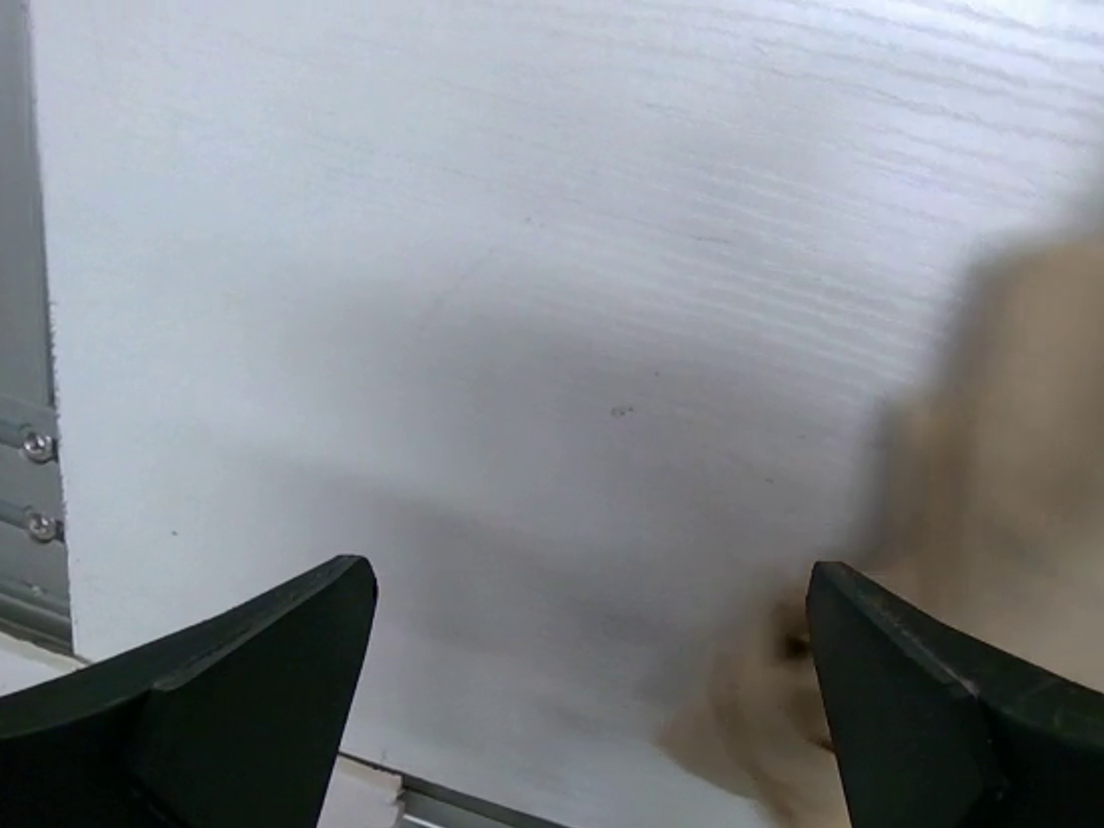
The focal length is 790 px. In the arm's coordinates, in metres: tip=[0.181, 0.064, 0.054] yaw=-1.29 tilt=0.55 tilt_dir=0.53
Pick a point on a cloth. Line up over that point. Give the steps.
Cloth: at (1080, 520)
Where the gripper would land: (623, 490)
Gap right in the image ~ 0.105 m
Gap up in the image ~ -0.001 m
Image right, in the arm's axes = (cos(yaw), sin(yaw)) = (cos(-1.29), sin(-1.29)) = (0.277, -0.961)
Image up, in the arm's axes = (-sin(yaw), cos(yaw)) = (0.961, 0.277)
Move = gap right * image right + gap up * image up = 0.105 * (0.277, -0.961) + (-0.001) * (0.961, 0.277) = (0.028, -0.101) m
Goal = tip + move = (0.181, 0.064) + (0.028, -0.101) = (0.209, -0.037) m
Distance to move = sqrt(0.028**2 + (-0.101)**2) = 0.105 m
Lined up to begin with (within 0.02 m)? 0.105 >= 0.02, so no
